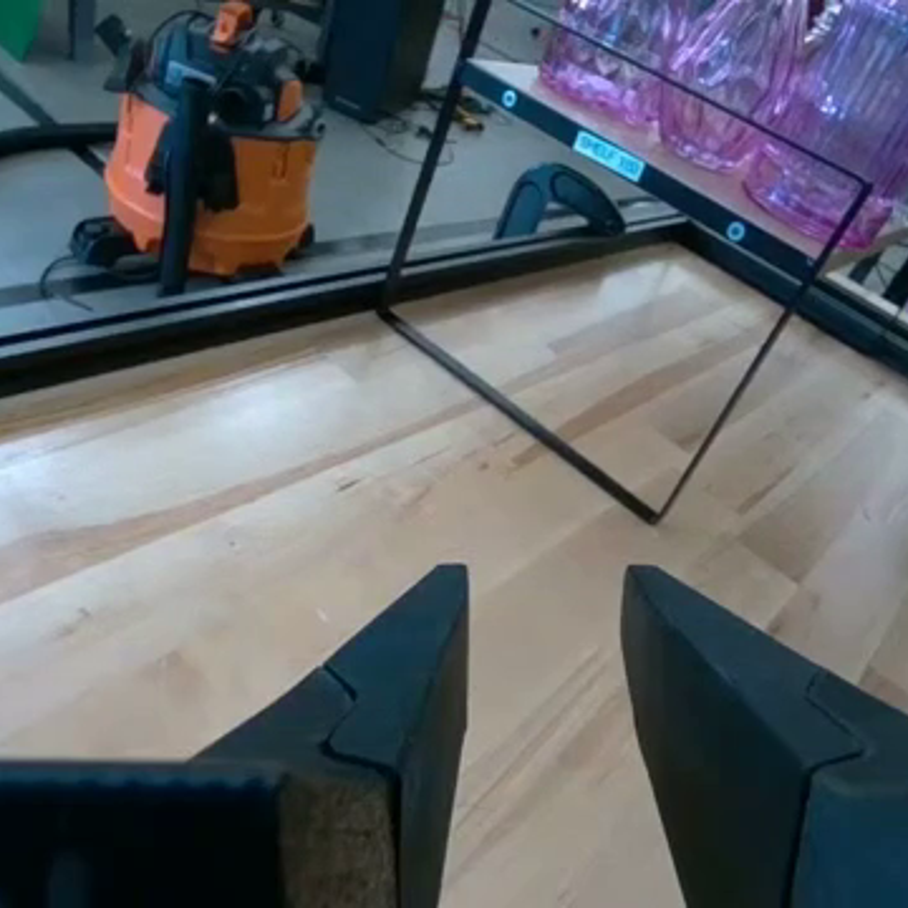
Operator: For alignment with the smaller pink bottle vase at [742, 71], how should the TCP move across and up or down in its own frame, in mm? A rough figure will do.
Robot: Move the gripper 103 millimeters right and 94 millimeters up.
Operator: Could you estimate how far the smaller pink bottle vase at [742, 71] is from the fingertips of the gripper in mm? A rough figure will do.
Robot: The gap is 327 millimeters.
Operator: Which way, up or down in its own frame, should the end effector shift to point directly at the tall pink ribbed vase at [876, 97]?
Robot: For pointing at the tall pink ribbed vase at [876, 97], the required vertical shift in the tool frame is up.
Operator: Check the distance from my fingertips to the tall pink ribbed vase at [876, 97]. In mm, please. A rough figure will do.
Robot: It measures 311 millimeters.
